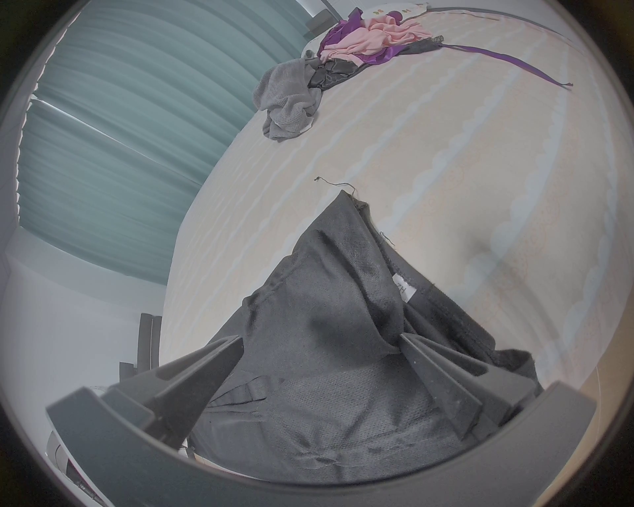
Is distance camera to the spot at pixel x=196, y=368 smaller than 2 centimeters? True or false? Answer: False
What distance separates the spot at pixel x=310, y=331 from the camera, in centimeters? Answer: 12.9 centimeters
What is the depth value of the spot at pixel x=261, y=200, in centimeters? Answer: 29.1 centimeters
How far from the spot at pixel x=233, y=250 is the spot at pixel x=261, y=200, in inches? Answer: 4.1 inches
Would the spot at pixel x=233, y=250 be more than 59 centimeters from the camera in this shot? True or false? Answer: False
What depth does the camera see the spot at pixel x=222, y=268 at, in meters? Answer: 0.311 meters
